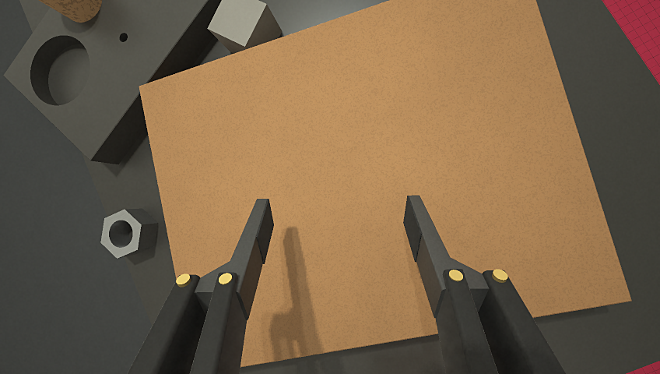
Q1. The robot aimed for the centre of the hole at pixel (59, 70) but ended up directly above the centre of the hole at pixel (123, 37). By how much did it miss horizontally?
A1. 2.3 inches

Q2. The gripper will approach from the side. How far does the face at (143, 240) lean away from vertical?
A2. 0 deg

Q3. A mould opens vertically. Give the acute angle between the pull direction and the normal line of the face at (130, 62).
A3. 0 deg

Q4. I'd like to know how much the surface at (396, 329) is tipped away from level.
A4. 0 deg

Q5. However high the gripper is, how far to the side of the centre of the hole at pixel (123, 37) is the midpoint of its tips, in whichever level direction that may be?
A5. 8.1 inches

